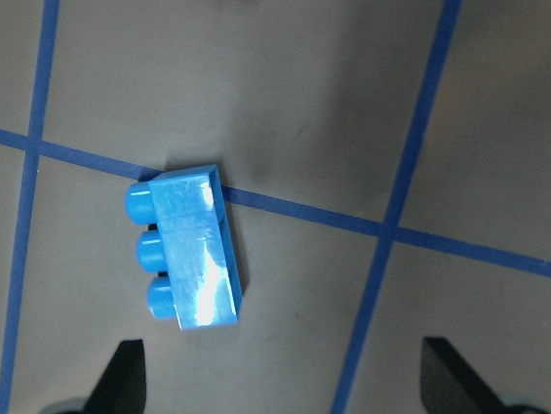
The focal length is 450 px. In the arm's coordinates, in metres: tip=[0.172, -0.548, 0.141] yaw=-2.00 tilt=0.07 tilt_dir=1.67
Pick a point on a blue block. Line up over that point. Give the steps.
Blue block: at (190, 247)
Spot straight below the gripper: (283, 237)
Offset right in the image: about -0.054 m
Offset up in the image: about 0.004 m
Image right, in the arm's axes = (cos(yaw), sin(yaw)) = (cos(-2.00), sin(-2.00)) = (-0.416, -0.909)
Image up, in the arm's axes = (-sin(yaw), cos(yaw)) = (0.909, -0.416)
Move = offset right * image right + offset up * image up = -0.054 * (-0.416, -0.909) + 0.004 * (0.909, -0.416) = (0.026, 0.047) m
New position = tip + move = (0.172, -0.548) + (0.026, 0.047) = (0.198, -0.501) m
Length of the move = sqrt(0.026^2 + 0.047^2) = 0.054 m
Lined up already (within 0.02 m)? 0.054 >= 0.02, so no
